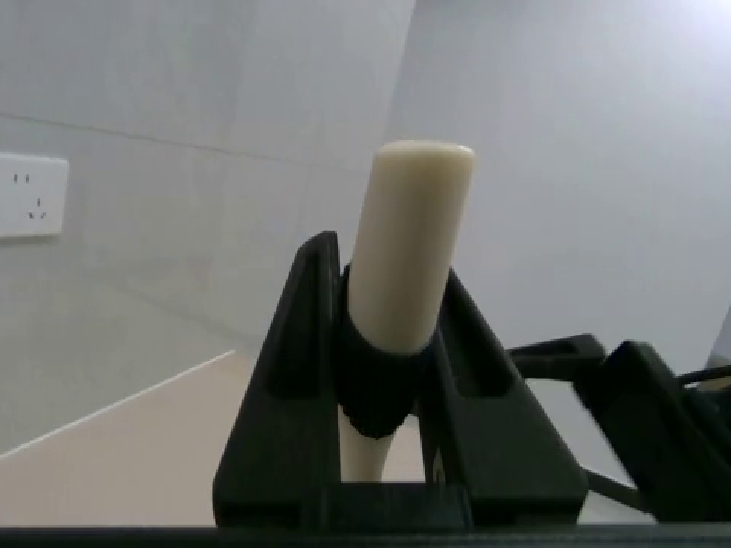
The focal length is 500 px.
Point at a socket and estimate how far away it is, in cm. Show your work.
Pixel: (26, 195)
Edges: (22, 239), (28, 155)
Span in the image = sqrt((28 - 22)^2 + (239 - 155)^2) = 84 px
Real span ≈ 9.0 cm
Depth = focal length * real span / span in the image = 500 * 9.0 / 84 = 53.6 cm
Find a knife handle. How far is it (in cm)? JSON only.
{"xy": [408, 229], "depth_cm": 6.8}
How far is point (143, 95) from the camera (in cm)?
63.2
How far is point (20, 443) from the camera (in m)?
0.619
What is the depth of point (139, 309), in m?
0.755
